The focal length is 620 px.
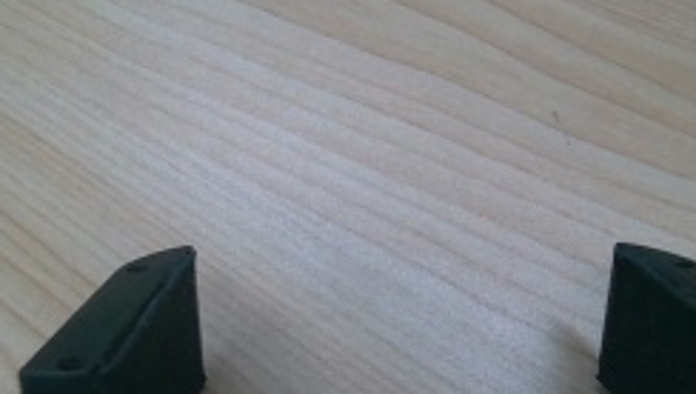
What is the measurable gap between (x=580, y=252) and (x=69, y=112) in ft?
0.433

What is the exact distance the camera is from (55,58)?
6.86 inches

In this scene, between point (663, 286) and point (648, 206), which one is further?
point (648, 206)

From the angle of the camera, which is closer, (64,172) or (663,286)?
(663,286)

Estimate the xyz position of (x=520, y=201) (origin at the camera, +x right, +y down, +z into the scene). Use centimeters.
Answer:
(4.1, 0.1, 14.8)

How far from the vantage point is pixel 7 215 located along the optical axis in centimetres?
14.6

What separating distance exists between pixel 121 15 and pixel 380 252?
107mm

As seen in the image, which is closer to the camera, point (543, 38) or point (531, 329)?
point (531, 329)

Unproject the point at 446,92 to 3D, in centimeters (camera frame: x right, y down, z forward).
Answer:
(2.6, -2.7, 16.7)

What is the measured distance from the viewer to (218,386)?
0.123 metres

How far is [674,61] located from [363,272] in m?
0.109

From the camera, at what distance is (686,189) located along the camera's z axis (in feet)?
0.491

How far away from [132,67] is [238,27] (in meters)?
0.032

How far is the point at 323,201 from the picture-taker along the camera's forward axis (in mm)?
148

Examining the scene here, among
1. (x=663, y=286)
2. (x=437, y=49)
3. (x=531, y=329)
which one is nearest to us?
(x=663, y=286)

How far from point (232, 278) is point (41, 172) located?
0.057 m

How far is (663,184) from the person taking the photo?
150 millimetres

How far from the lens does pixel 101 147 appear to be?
157 mm

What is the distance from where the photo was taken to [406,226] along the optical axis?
0.471 feet

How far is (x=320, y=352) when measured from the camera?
0.416ft

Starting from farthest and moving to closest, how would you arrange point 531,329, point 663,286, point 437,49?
point 437,49 > point 531,329 > point 663,286

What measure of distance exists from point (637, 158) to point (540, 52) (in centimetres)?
4.1

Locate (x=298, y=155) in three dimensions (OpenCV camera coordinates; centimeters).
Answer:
(-1.2, -1.0, 15.5)
